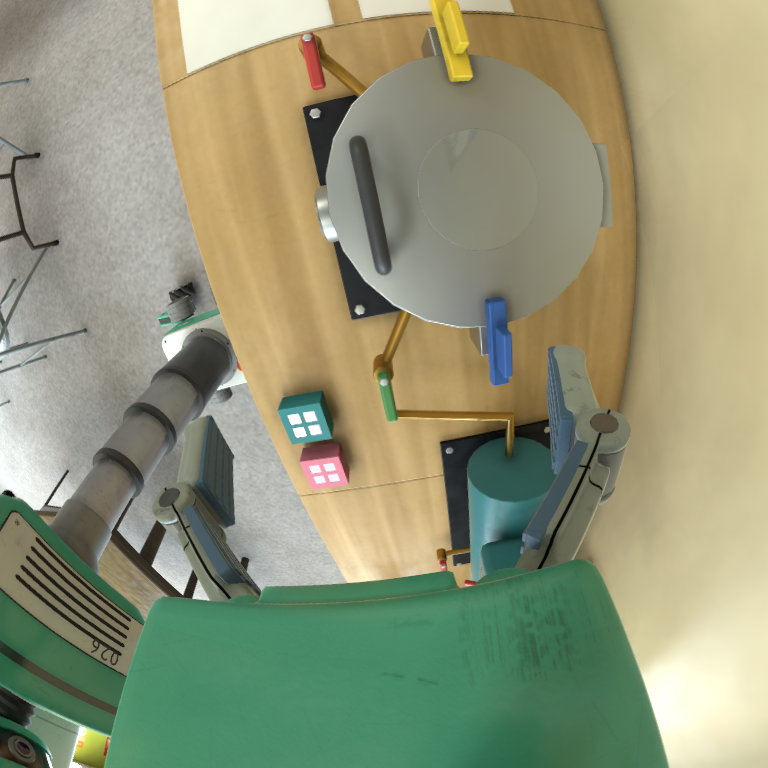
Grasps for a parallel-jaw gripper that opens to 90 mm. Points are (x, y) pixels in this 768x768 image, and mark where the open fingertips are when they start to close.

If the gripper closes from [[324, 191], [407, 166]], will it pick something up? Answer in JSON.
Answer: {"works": true}

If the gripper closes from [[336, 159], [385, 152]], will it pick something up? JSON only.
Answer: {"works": true}

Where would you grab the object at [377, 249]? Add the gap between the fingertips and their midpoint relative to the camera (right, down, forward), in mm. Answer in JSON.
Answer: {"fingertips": [[347, 209], [394, 200]], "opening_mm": 34, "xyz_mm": [-9, -127, 227]}

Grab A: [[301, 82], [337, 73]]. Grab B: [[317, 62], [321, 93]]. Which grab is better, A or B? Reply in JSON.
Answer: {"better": "A", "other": "too_narrow"}

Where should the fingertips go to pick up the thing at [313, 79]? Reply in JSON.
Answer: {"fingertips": [[299, 73], [334, 64]]}

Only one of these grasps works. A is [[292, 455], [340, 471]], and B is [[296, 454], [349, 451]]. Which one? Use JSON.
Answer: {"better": "B", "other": "finger_hits_object"}

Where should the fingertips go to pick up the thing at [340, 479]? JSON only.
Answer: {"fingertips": [[312, 443], [351, 473]]}

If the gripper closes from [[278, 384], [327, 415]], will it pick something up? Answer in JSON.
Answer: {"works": false, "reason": "finger_hits_object"}

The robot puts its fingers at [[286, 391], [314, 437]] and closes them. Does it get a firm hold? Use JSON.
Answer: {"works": true}

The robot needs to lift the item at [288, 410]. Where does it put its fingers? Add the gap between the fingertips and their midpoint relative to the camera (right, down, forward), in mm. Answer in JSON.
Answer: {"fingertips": [[276, 404], [331, 396]], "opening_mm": 87, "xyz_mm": [-118, 24, 506]}

